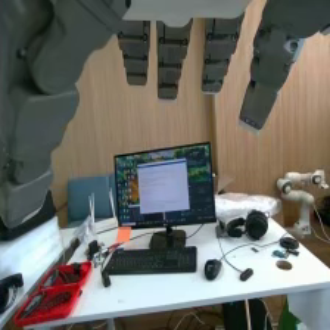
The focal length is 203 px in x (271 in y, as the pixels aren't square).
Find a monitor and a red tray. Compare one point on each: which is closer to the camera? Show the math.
Monitor: at (164, 186), depth ≈ 110.3 cm
Red tray: at (55, 294), depth ≈ 85.1 cm
Comparison: 85.1 < 110.3
Closer to the camera: red tray
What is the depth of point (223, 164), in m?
2.516
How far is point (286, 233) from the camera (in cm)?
104.1
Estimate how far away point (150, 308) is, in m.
0.745
